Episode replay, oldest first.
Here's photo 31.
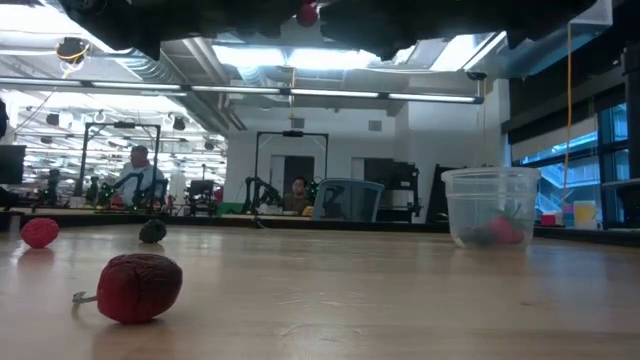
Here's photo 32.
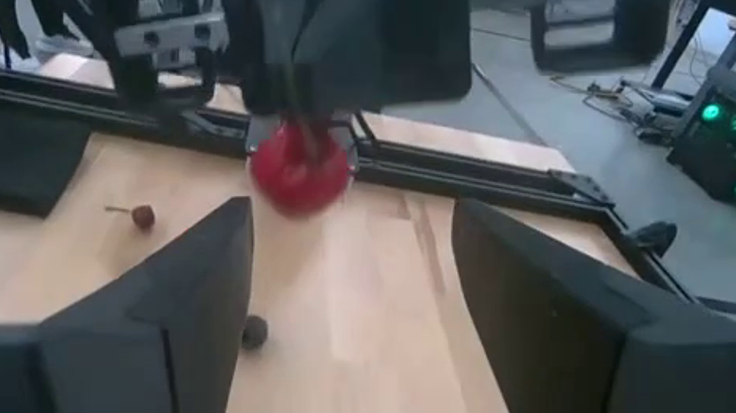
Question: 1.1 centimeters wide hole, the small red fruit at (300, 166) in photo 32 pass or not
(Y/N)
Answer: N

